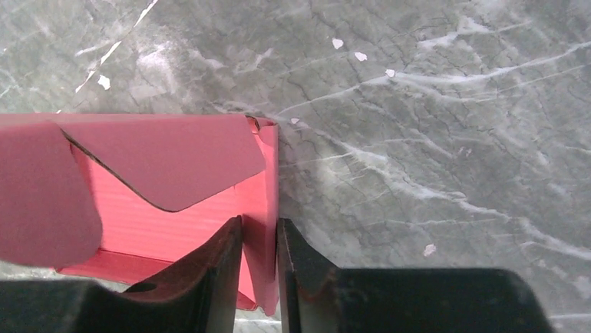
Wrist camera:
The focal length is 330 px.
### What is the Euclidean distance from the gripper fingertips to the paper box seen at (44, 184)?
The paper box seen at (44, 184) is located 8.9 centimeters from the end effector's fingertips.

